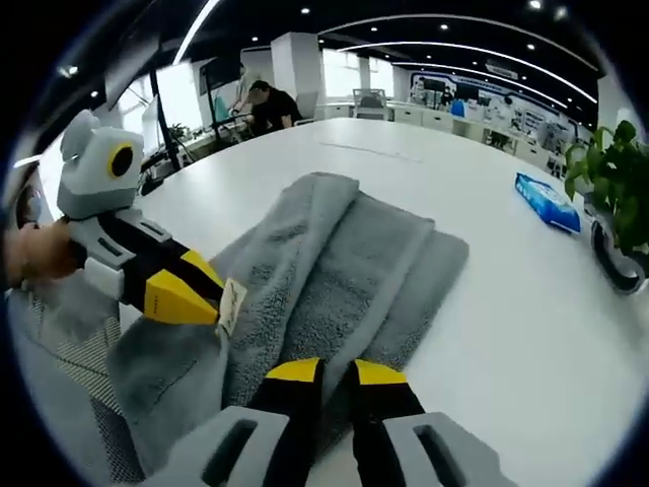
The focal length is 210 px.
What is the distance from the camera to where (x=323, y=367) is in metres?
0.110

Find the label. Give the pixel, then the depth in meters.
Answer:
(231, 304), 0.132 meters

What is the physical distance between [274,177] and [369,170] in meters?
0.180

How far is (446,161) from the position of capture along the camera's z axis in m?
0.417

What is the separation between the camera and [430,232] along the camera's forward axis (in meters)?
0.203

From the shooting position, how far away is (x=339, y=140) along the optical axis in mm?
576

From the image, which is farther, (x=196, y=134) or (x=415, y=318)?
(x=196, y=134)

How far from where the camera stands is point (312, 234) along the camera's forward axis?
0.596ft

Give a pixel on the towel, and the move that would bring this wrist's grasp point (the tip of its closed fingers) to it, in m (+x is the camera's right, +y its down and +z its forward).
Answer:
(335,264), offset (-0.009, -0.051, 0.046)

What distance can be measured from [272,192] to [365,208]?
6.90 inches

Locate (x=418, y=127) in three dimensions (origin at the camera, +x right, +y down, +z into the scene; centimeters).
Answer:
(41.2, -63.1, 82.5)

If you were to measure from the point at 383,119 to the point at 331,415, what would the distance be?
3041mm

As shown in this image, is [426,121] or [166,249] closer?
[166,249]

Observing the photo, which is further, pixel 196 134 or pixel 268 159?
pixel 196 134

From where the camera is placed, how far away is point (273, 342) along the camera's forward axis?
0.120 m

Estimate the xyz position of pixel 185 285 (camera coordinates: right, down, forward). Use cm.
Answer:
(-9.1, 1.6, 10.9)

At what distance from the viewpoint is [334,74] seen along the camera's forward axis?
153.81 inches

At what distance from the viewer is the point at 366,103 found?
2.279 meters

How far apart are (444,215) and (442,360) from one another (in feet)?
0.626
